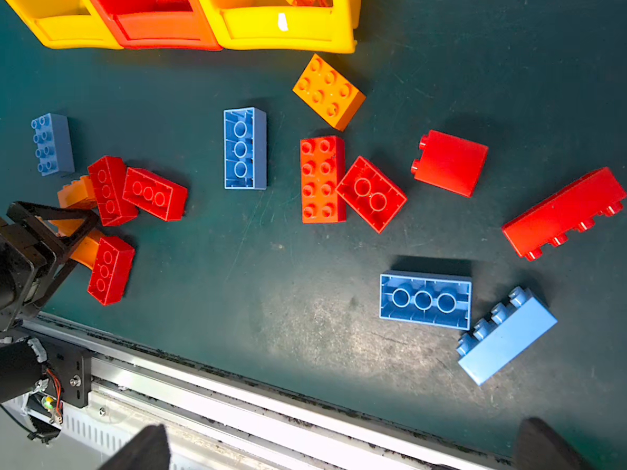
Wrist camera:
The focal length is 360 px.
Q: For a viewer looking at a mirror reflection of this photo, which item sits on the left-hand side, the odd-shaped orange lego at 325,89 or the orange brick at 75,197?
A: The odd-shaped orange lego
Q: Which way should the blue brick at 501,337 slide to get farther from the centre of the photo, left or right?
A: Right
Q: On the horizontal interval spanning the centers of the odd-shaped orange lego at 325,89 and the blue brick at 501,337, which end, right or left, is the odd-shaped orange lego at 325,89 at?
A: Left
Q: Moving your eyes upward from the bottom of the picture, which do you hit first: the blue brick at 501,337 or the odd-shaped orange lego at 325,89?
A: The blue brick
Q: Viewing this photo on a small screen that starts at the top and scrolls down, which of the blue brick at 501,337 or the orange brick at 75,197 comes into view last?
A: The blue brick
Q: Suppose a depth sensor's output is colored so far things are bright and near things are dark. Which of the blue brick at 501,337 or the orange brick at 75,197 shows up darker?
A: The blue brick
